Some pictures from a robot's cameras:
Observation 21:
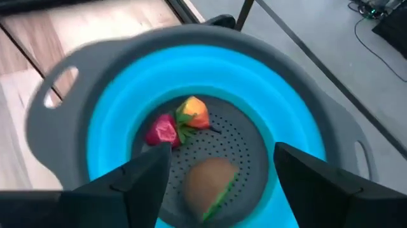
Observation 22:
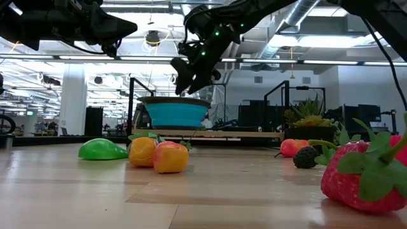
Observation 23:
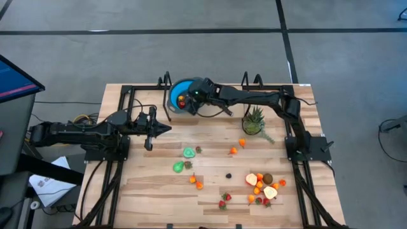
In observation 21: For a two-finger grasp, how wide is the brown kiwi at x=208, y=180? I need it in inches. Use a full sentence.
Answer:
A grasp on the brown kiwi at x=208, y=180 requires a jaw opening of about 2.0 inches.
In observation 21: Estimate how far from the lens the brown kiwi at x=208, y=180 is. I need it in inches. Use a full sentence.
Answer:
The camera is separated from the brown kiwi at x=208, y=180 by 6.6 inches.
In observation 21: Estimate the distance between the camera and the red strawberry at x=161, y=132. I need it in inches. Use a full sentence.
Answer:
The range from the camera to the red strawberry at x=161, y=132 is 7.5 inches.
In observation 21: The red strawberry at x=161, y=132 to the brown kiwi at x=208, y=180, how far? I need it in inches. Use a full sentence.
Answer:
The actual distance between the red strawberry at x=161, y=132 and the brown kiwi at x=208, y=180 is close to 2.4 inches.
